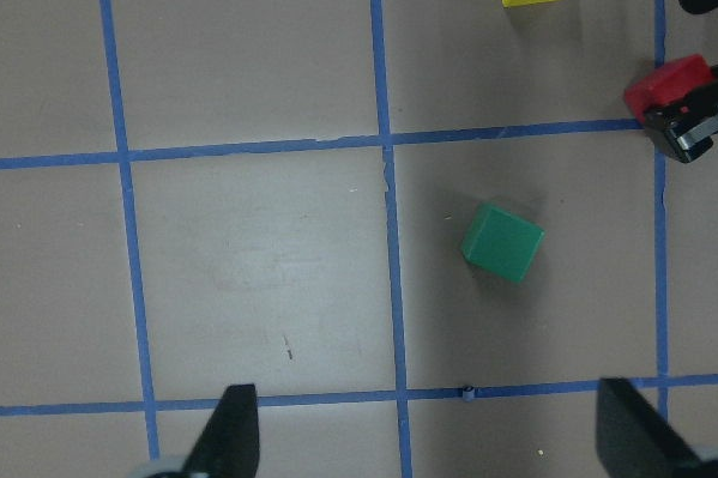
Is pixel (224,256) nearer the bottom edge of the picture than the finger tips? No.
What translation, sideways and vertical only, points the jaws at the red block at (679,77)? 218 millimeters to the right and 117 millimeters up.
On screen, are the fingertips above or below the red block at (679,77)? The fingertips appear below the red block at (679,77) in the frame.
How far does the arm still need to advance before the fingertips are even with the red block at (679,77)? Close to 288 millimeters.
